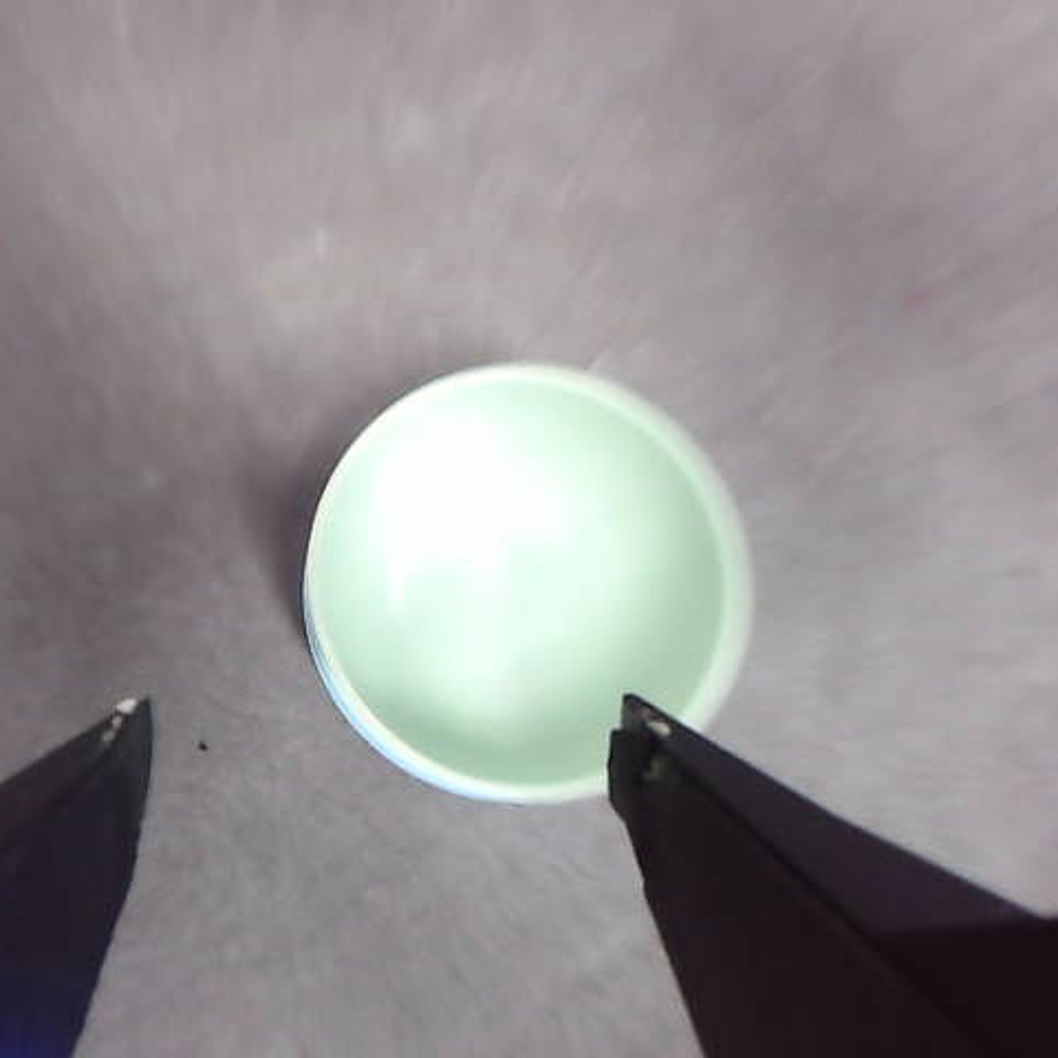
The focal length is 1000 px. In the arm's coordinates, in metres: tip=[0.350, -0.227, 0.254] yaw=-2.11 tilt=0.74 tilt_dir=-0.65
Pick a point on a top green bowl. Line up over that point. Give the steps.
Top green bowl: at (527, 578)
Going straight down, the gripper lands at: (324, 854)
Offset right in the image ≈ 0.078 m
Offset up in the image ≈ 0.103 m
Image right, in the arm's axes = (cos(yaw), sin(yaw)) = (cos(-2.11), sin(-2.11)) = (-0.513, -0.858)
Image up, in the arm's axes = (-sin(yaw), cos(yaw)) = (0.858, -0.513)
Move = offset right × image right + offset up × image up = 0.078 × (-0.513, -0.858) + 0.103 × (0.858, -0.513) = (0.048, -0.120) m
New position = tip + move = (0.350, -0.227) + (0.048, -0.120) = (0.398, -0.347) m
Distance to move = √(0.048² + (-0.120)²) = 0.129 m
Lined up to begin with (within 0.02 m)? 0.129 ≥ 0.02, so no
